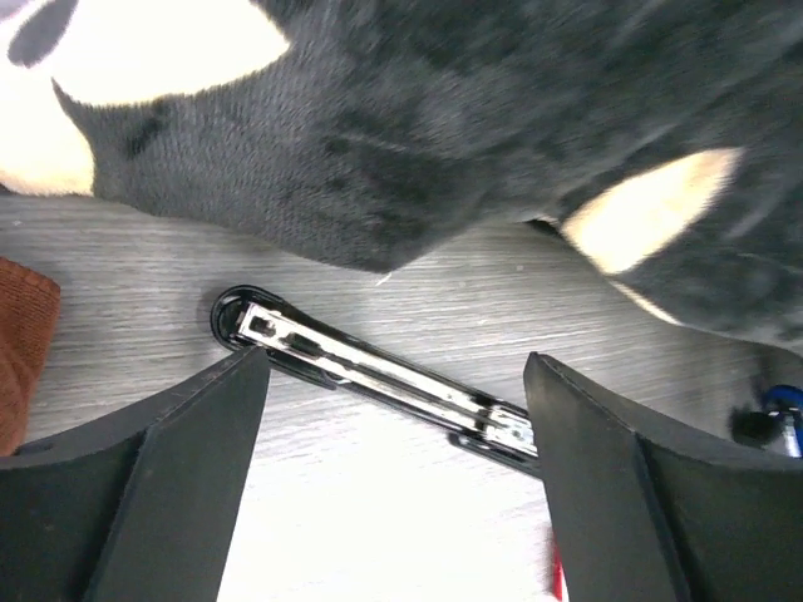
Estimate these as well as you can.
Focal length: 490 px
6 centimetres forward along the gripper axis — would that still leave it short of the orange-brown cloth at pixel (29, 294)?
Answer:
Nope
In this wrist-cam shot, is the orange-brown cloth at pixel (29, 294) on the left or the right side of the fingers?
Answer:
Left, that's it.
